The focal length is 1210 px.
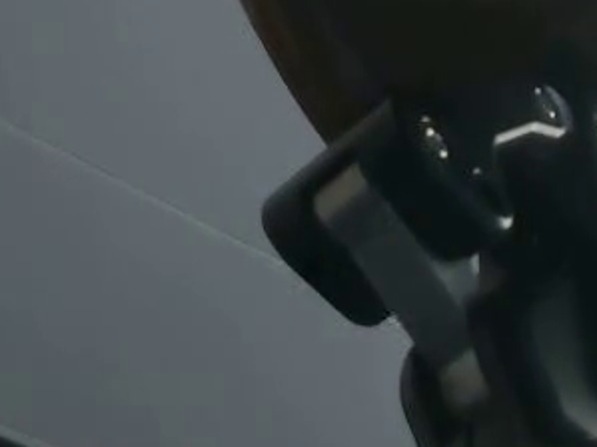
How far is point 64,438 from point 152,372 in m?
0.166

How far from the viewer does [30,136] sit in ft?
4.898

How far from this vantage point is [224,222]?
1.540 m

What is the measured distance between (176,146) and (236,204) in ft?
0.340

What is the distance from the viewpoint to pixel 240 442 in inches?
67.21

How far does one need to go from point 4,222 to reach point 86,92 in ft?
0.685

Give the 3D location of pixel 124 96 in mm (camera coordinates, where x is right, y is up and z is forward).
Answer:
(-202, 148, 1462)

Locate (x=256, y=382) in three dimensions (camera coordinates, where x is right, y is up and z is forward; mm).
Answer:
(-57, -216, 1658)

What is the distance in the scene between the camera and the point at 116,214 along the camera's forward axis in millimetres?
1539

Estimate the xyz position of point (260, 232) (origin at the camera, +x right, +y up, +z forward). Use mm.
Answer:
(-48, -11, 1547)

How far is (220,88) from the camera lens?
4.764 feet

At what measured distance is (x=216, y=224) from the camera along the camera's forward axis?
154.2 centimetres

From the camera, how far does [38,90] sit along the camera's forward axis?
146.4 centimetres

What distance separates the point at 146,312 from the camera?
5.271ft

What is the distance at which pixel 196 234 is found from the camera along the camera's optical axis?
1550 mm
